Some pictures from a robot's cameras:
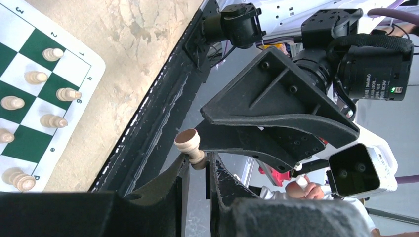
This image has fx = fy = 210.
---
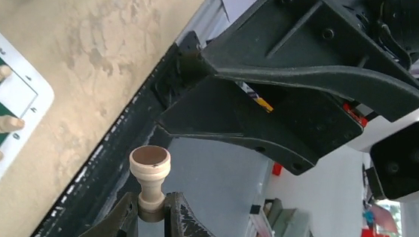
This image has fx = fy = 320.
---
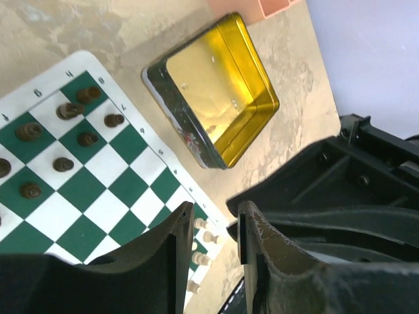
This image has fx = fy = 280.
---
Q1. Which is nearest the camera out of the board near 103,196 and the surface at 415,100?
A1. board near 103,196

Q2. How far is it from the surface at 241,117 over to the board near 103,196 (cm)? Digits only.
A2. 25.8

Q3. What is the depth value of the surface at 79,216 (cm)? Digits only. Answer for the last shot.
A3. 31.5

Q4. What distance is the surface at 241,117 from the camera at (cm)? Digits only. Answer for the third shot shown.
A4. 48.4

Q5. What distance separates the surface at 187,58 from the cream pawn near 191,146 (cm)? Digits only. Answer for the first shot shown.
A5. 40.0

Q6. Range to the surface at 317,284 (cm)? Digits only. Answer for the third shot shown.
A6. 3.3

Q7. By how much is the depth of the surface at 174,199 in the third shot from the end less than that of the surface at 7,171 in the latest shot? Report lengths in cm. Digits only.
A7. 19.2

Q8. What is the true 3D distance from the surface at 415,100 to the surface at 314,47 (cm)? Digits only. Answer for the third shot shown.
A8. 29.2

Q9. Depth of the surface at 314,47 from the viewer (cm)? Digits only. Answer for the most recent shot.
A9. 67.2

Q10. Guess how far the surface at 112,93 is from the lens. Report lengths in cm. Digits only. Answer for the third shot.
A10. 34.1

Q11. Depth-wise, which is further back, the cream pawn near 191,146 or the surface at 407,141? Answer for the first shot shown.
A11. surface at 407,141

